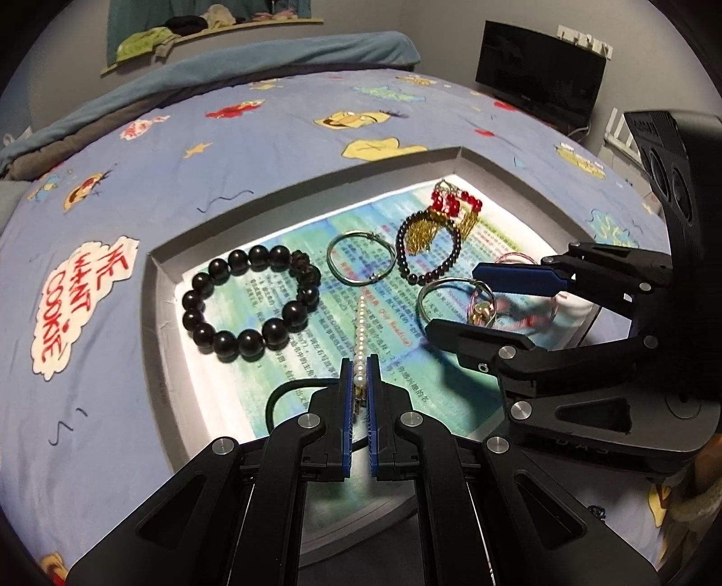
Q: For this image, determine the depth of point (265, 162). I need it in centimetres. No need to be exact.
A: I'd say 27 centimetres.
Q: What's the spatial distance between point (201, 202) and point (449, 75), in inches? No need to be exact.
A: Just about 76 inches.
